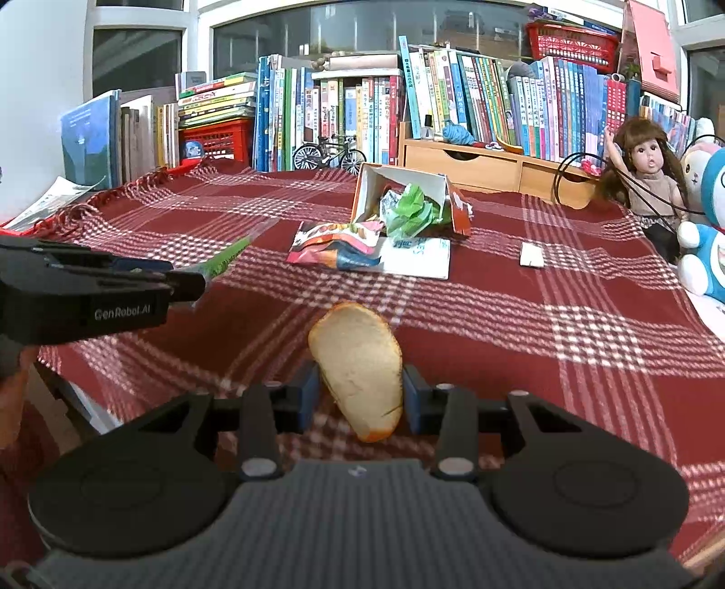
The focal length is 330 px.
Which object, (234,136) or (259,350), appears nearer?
(259,350)

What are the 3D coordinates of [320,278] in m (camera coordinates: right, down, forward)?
(-0.033, -0.008, 0.296)

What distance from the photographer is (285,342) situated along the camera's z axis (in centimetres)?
22.1

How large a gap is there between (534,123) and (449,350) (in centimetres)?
59.0

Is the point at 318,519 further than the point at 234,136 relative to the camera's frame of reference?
No

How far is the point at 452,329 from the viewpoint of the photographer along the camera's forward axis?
233 mm

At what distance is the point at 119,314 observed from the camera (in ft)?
0.386

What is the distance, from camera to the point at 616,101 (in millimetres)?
470

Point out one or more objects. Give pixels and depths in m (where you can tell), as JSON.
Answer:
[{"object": "red plaid cloth", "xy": [567, 326], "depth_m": 0.233}, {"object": "white leaflet", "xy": [417, 258], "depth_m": 0.308}, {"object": "tipped cardboard box", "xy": [369, 192], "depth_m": 0.335}, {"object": "model bicycle", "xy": [329, 156], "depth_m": 0.733}, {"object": "doll", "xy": [648, 177]}, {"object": "colourful snack bag", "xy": [335, 247], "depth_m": 0.298}]

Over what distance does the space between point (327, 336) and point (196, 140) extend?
2.809ft

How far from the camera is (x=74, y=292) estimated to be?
0.094m

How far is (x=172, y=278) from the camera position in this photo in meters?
0.181

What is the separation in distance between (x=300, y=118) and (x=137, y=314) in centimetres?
71.8

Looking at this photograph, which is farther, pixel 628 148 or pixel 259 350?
pixel 628 148

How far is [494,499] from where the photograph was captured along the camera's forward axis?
46mm

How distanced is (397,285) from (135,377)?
0.723ft

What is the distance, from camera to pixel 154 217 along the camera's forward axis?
0.449 m

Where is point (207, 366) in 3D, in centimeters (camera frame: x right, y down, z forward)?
(-9.7, 5.1, 20.0)
